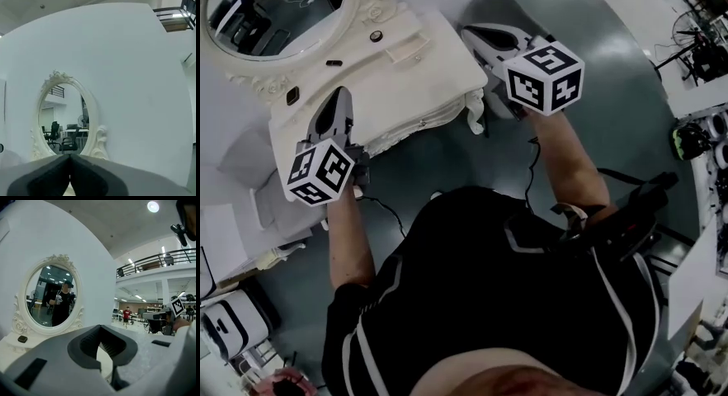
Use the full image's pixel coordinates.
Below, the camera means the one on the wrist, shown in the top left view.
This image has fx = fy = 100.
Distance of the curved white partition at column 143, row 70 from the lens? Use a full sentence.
The picture puts the curved white partition at column 143, row 70 at a depth of 581mm.
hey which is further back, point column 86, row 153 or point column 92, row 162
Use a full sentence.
Looking at point column 86, row 153 and point column 92, row 162, the one further back is point column 86, row 153.
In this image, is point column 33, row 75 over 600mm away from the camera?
Yes.
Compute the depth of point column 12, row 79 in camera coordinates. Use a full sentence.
The depth of point column 12, row 79 is 987mm.
